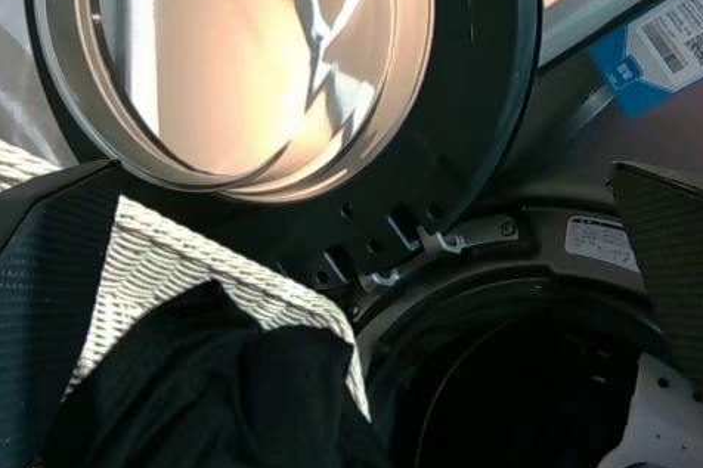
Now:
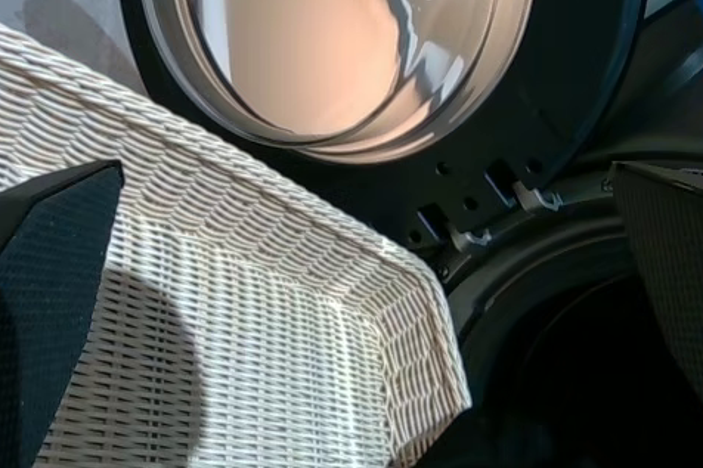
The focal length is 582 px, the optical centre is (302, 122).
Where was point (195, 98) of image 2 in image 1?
[93, 136]
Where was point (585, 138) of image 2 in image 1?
[483, 183]
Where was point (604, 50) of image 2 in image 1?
[499, 99]
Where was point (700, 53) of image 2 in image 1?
[592, 102]
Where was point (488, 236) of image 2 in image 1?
[395, 276]
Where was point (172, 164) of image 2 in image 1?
hidden
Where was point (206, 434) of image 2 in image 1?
out of view
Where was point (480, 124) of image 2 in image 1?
[383, 167]
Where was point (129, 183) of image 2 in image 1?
hidden
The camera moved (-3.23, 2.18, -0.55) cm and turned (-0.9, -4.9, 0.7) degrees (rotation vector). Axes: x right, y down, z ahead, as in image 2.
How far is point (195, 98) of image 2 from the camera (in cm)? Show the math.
Match in image 1: (93, 136)
Lens distortion: small
With the camera's turn undone = (93, 136) rotated by (0.9, 4.9, -0.7) degrees = (148, 129)
Shift in x = 148 − 195 = -47 px
Pixels from centre = 148 − 302 = -154 px
Depth = (focal length × move right − pixels from centre × move ahead) / shift = (582 × (-3.23) − (-154) × (-0.55)) / (-47) = (-1879.86 − 84.7) / (-47) = -1964.56 / (-47) = 41.8 cm
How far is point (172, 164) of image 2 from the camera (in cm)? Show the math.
Match in image 1: hidden, so can't triangulate
Estimated depth ≈ 30.5 cm
